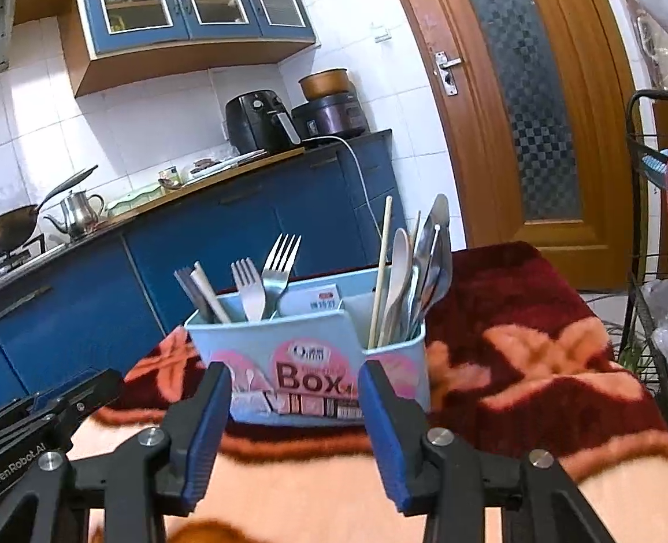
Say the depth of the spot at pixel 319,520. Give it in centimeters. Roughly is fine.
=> 19 cm.
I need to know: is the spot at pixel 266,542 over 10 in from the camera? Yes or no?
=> No.
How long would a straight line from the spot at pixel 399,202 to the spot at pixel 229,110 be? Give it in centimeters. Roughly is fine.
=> 86 cm.
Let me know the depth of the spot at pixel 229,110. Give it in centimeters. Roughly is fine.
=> 126 cm.
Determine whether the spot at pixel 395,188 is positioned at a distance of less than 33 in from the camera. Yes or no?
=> No.
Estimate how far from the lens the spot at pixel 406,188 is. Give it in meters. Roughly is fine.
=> 1.62 m.
